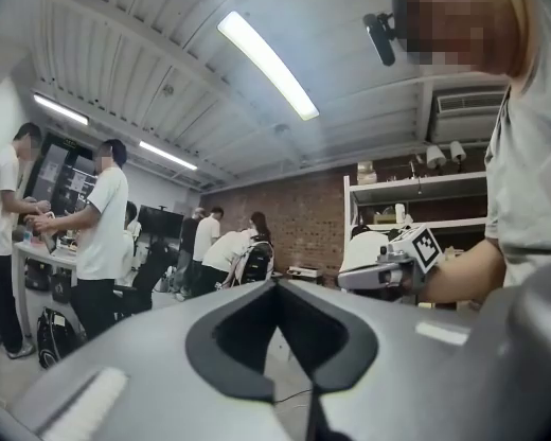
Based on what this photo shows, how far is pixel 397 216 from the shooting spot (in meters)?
1.34

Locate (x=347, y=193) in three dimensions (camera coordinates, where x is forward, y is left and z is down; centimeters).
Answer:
(164.3, -77.7, -28.4)

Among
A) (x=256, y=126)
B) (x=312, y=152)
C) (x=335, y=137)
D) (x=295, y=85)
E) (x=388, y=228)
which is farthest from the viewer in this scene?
(x=312, y=152)

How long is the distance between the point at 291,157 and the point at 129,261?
2596 millimetres

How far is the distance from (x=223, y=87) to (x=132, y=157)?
3.37 meters

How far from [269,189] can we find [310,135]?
1.39 meters

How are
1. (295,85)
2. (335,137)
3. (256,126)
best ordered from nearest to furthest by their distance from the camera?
(295,85) → (256,126) → (335,137)

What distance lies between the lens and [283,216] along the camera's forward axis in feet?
9.57

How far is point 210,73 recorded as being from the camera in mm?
1246

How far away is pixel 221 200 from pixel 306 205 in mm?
2473

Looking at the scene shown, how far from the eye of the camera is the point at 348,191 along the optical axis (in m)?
1.64

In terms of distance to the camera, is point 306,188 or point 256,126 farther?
point 306,188

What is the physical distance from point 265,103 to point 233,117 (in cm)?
55.4

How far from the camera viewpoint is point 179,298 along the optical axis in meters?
2.42

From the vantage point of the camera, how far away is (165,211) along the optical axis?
3904mm

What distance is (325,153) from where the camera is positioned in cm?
265.4

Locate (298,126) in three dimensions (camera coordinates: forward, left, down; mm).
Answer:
(2100, -342, -1367)

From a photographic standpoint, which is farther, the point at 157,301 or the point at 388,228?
the point at 157,301

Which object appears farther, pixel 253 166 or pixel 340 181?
pixel 253 166

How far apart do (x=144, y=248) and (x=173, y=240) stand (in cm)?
80.7

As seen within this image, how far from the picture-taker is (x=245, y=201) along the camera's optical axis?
3596mm

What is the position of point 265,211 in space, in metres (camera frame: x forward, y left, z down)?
(3.189, 0.200, -0.179)

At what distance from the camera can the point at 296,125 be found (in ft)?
6.83
